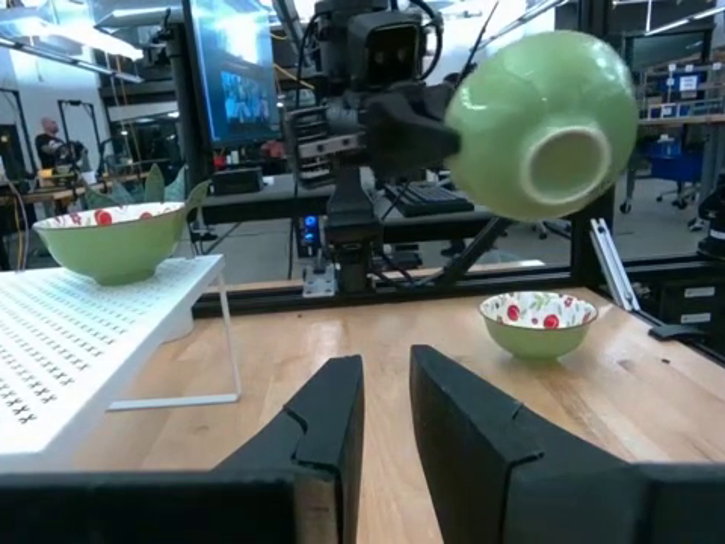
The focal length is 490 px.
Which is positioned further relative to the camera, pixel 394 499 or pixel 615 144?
pixel 394 499

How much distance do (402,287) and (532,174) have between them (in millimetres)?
483

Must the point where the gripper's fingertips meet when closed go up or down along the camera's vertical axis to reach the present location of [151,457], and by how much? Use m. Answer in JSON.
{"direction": "down", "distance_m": 0.140}

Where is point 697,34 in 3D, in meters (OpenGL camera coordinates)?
(2.884, 2.057, -4.387)

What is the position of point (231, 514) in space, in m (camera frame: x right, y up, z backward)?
(-0.009, -0.018, -0.035)

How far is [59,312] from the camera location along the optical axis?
323 millimetres

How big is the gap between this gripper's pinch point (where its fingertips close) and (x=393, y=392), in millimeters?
399

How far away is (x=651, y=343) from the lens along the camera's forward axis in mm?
562

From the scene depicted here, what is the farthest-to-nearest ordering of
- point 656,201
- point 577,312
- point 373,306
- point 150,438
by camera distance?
point 656,201
point 373,306
point 577,312
point 150,438

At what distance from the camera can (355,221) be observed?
0.730 m

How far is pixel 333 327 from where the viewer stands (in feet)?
2.233

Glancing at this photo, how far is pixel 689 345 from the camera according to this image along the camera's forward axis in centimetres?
55.4

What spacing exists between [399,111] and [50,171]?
13.779ft

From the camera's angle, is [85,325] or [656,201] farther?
[656,201]

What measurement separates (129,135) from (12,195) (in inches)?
47.06

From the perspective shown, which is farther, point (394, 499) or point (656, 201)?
point (656, 201)

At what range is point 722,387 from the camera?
1.530 feet

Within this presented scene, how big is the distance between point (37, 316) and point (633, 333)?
1.992 ft

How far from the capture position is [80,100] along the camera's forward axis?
4288 mm

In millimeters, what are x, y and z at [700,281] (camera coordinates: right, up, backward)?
(553, -16, -831)

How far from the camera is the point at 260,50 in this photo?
1.280 m

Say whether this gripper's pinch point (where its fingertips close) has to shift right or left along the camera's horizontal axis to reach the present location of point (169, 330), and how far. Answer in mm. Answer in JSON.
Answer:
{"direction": "left", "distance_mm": 124}

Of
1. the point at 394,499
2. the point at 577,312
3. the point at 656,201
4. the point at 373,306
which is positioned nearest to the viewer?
the point at 394,499

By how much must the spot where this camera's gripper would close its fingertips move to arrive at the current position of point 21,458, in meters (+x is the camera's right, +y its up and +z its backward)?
(-0.127, -0.047, -0.058)

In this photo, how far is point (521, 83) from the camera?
0.923ft

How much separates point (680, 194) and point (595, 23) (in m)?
4.304

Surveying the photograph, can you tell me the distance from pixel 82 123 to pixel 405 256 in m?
4.463
